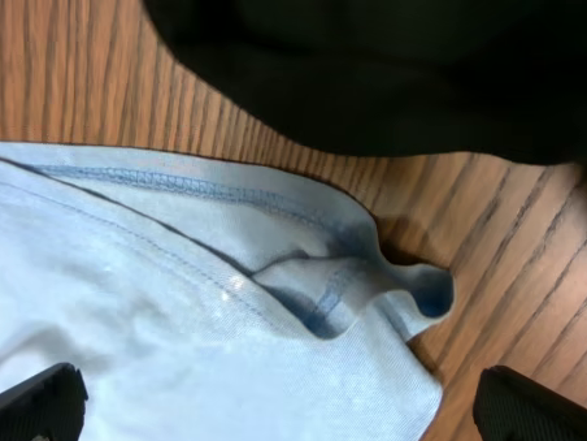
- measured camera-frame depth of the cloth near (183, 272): 17 centimetres.
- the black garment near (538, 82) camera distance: 11 centimetres.
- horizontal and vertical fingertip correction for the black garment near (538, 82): 7 centimetres to the right, 6 centimetres up.
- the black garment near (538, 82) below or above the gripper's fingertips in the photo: Above.
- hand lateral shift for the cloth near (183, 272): 4 centimetres to the left.
